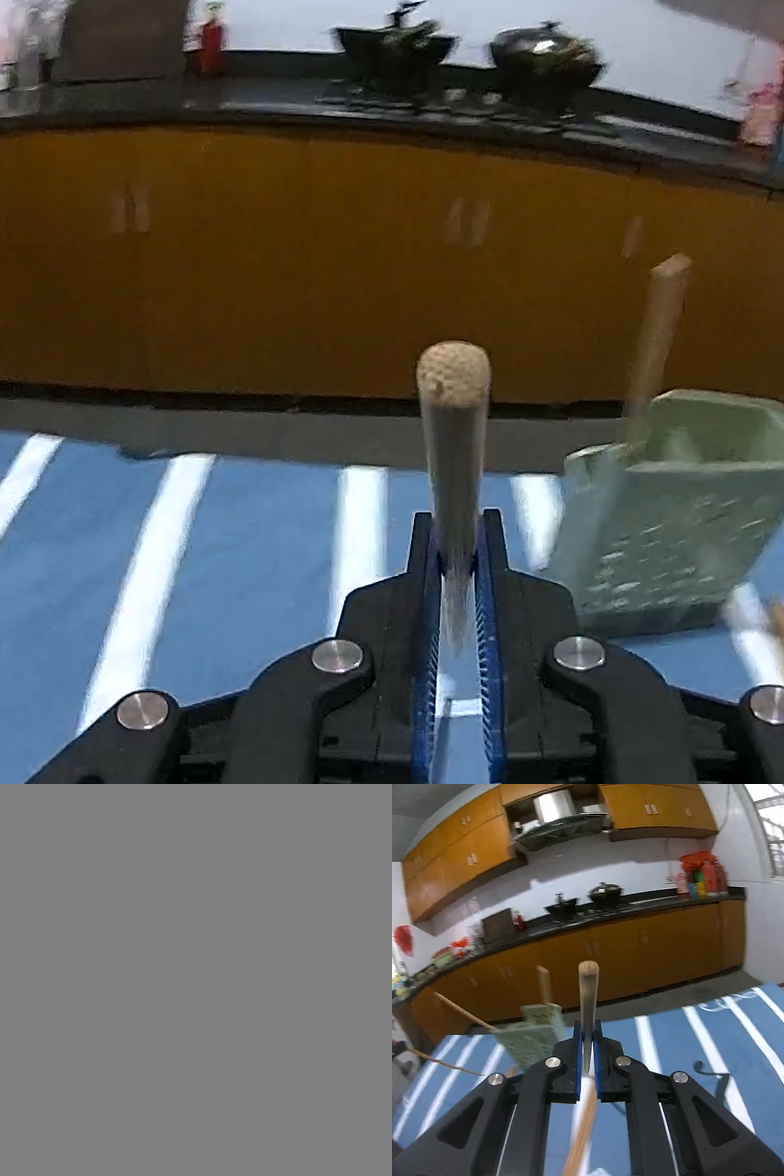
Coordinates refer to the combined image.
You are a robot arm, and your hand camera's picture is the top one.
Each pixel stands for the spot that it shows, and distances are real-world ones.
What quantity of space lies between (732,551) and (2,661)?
429mm

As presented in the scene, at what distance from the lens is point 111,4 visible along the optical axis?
145.9 centimetres

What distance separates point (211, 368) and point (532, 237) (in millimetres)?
839

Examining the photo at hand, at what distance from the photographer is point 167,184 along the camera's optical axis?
4.178ft

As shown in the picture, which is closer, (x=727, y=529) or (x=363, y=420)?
(x=727, y=529)

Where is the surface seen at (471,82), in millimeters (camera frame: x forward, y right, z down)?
(1699, 217, -913)

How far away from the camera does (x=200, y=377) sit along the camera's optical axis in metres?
1.548

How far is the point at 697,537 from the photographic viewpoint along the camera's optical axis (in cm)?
31.0

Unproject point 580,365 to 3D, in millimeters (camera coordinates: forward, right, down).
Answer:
(1610, 494, -69)

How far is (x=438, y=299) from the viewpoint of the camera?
58.29 inches

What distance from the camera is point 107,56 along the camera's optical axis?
1531 millimetres

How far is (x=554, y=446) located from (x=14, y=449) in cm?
137.0

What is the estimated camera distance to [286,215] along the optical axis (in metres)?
1.341

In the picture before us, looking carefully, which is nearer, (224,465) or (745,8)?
(224,465)

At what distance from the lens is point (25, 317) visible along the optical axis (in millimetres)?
1406

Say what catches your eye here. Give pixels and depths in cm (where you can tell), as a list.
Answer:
- wooden chopstick (454, 457)
- green holder (670, 514): 29.5 cm
- table (71, 589): 34.5 cm
- kitchen cabinets (215, 282): 140.9 cm

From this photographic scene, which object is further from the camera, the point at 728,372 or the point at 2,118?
the point at 728,372

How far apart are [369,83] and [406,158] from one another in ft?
1.024
